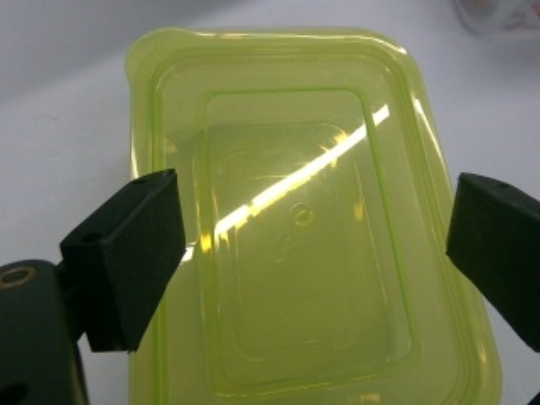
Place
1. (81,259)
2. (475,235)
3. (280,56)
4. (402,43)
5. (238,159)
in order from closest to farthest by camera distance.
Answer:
(81,259) → (475,235) → (280,56) → (238,159) → (402,43)

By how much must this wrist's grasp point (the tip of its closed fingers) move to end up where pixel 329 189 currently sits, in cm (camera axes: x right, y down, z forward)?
(1.8, -0.2, 6.8)

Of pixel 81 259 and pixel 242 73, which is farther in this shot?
pixel 242 73

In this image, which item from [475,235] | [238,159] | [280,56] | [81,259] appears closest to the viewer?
[81,259]

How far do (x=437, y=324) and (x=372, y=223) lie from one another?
55mm

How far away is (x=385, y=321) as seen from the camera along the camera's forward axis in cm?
16.0

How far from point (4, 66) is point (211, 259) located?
0.140 metres

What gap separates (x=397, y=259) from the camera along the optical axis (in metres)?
0.170

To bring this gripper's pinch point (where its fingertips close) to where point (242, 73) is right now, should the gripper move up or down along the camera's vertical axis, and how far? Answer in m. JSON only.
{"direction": "up", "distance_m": 0.049}

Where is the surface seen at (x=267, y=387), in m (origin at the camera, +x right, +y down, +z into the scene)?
(-0.001, 0.073, 0.144)

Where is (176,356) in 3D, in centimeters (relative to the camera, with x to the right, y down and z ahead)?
(-3.6, 6.0, 14.5)

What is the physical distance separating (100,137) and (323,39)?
112 millimetres

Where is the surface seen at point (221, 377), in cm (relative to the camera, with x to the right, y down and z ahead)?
(-1.9, 6.8, 14.4)

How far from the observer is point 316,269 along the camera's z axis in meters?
0.165

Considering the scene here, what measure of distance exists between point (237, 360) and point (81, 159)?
11.4 centimetres

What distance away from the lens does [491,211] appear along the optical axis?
86mm

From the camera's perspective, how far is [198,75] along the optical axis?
14.8 cm

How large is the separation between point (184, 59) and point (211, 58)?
0.033ft

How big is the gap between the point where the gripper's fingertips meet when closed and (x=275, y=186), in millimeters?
67

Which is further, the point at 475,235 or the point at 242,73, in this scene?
the point at 242,73

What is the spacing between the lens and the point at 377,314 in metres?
0.161

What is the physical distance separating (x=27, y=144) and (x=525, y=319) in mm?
201

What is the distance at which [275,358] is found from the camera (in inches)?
5.87

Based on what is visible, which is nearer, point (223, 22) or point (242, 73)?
point (242, 73)

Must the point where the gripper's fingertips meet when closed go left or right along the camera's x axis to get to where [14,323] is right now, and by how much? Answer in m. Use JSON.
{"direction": "left", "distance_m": 0.051}

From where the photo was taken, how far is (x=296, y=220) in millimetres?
170

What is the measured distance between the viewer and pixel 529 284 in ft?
0.249
